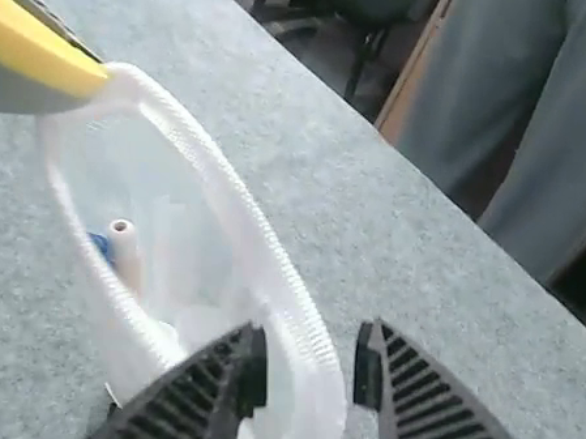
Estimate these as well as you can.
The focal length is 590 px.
### Could you estimate how far the spot at (324,144) is from the camera?
57.4 cm

### Depth check: is the spot at (30,207) in front of the spot at (465,268) from the camera's point of view?
yep

### Which one is more distant from the lens: the spot at (167,35) or the spot at (360,302)?
the spot at (167,35)

### I want to know how far the spot at (30,207) is from the spot at (324,144).
27.5 cm

### Estimate the distance from the camera to the spot at (195,135).
17.3 cm

### Range to the spot at (316,399)?
16.6 cm

